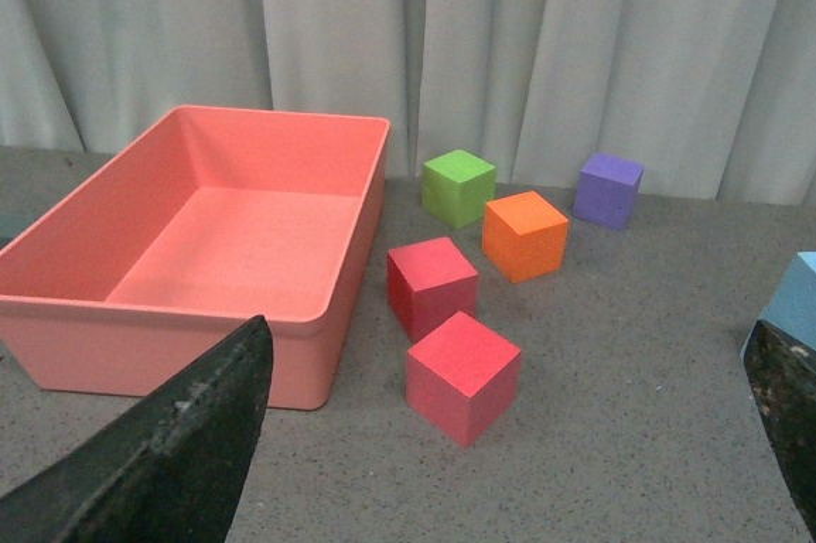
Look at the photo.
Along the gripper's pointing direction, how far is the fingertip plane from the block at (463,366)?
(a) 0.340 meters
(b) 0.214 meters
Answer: b
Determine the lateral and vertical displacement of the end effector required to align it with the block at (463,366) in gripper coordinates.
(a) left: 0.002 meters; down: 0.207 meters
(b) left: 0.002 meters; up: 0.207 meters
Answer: a
